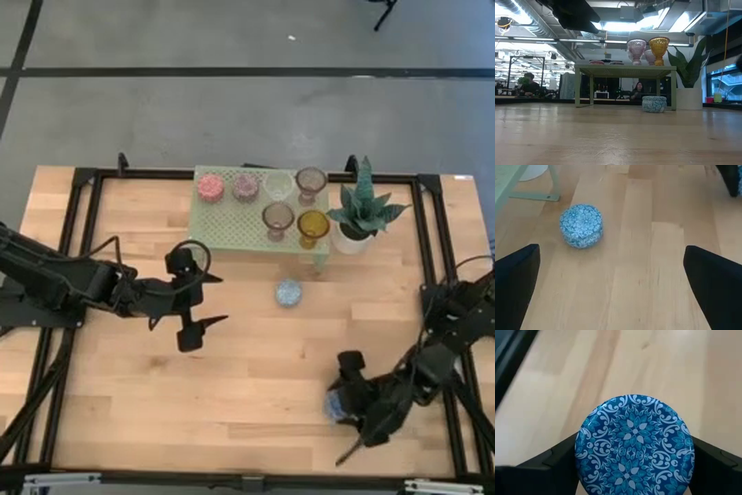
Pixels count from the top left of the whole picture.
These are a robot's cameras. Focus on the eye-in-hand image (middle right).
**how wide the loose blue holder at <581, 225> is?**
The true width of the loose blue holder at <581, 225> is 61mm.

